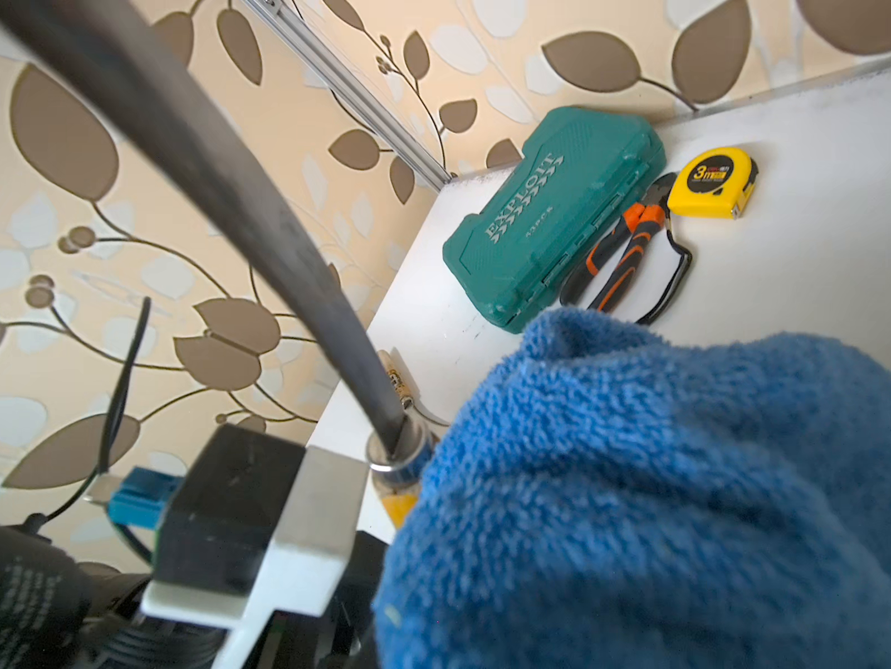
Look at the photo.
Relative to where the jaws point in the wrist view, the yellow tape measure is 50 millimeters up.
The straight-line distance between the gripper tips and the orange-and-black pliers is 337 millimeters.
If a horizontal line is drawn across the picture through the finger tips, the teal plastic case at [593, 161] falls above it.
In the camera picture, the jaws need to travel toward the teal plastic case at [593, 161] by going up.
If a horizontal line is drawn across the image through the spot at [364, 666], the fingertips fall above it.
